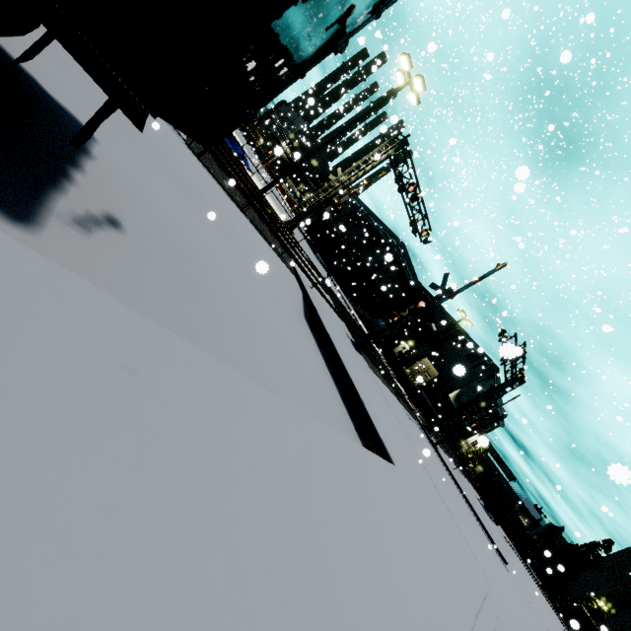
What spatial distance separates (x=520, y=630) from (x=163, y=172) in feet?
55.7

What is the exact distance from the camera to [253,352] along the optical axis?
15.6 feet

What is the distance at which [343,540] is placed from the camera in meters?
2.77

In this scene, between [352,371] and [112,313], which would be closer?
[112,313]

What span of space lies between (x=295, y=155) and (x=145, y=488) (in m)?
5.46

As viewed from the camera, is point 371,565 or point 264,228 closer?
point 371,565

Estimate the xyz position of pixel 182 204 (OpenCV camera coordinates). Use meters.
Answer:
(-2.49, -2.08, 5.92)

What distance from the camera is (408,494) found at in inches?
245

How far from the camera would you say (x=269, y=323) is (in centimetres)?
632

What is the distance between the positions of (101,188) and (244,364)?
2630 millimetres

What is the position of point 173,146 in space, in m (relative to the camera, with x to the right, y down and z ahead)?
(-2.99, -3.55, 6.62)

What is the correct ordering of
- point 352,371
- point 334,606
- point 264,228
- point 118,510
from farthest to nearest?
point 264,228
point 352,371
point 334,606
point 118,510

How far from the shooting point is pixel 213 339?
3.84m

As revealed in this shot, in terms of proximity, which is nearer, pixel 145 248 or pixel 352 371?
pixel 145 248

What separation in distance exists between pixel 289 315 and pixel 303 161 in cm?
1233

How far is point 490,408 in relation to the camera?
72562 millimetres

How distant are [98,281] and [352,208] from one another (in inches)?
2055

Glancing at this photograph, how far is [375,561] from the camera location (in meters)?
3.07

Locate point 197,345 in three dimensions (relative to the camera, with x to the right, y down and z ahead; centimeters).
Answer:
(-129, 33, 344)

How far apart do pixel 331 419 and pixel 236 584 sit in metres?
4.87

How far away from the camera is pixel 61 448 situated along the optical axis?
1.22m

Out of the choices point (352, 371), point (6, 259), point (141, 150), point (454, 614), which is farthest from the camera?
point (352, 371)

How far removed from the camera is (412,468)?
848cm
